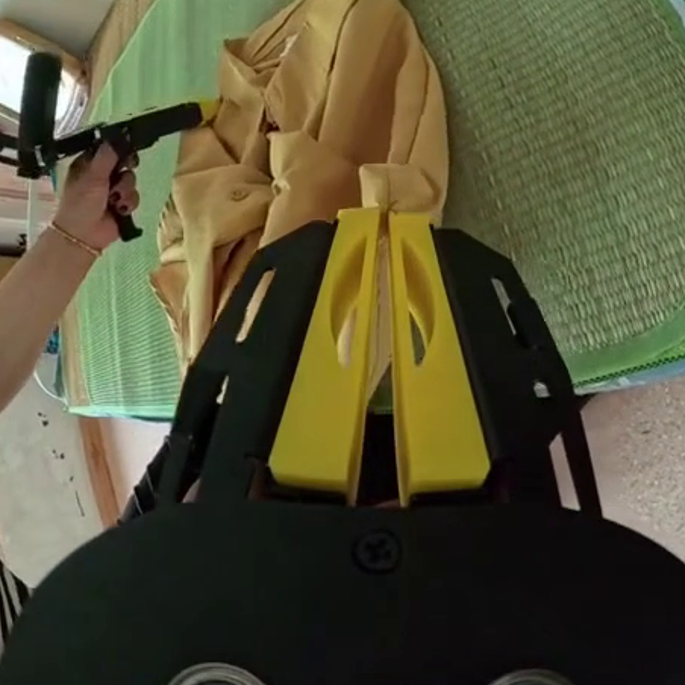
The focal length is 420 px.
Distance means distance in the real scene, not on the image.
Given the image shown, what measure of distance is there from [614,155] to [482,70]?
3.59 inches

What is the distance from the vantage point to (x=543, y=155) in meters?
0.18

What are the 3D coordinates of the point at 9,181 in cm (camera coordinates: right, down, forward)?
(-151.9, -60.3, 149.6)

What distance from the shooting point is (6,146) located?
1.09 metres

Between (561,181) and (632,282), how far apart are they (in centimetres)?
6.1

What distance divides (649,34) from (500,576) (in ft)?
0.74

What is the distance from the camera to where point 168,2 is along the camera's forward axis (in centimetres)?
49.0

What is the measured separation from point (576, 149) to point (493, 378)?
160 mm

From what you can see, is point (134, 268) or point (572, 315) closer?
point (572, 315)

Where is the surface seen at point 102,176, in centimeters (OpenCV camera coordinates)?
(-22.1, -13.5, 33.0)

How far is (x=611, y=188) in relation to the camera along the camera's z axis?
0.16 meters

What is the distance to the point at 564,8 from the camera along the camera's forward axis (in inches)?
6.04

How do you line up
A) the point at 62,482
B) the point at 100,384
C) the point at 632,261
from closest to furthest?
the point at 632,261, the point at 100,384, the point at 62,482

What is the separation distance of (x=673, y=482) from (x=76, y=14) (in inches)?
63.02

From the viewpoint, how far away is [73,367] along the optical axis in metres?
0.93

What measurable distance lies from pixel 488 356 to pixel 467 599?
0.144 feet

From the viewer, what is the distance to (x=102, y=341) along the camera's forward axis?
71.8 centimetres

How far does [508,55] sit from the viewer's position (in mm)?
182

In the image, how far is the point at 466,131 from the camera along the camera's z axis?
0.685 feet

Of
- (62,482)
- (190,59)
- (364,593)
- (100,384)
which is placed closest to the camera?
(364,593)

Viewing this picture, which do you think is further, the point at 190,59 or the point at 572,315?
the point at 190,59

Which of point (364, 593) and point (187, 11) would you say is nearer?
point (364, 593)

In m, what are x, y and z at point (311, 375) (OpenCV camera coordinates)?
(-0.006, 0.006, 0.079)
